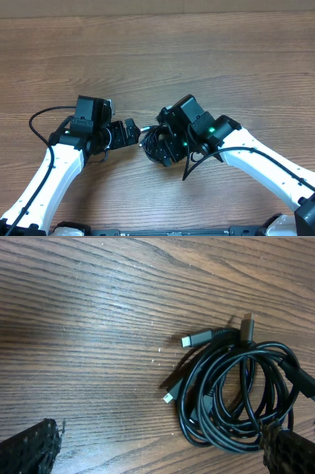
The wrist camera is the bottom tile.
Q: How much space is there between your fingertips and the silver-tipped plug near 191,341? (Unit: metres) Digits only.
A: 0.090
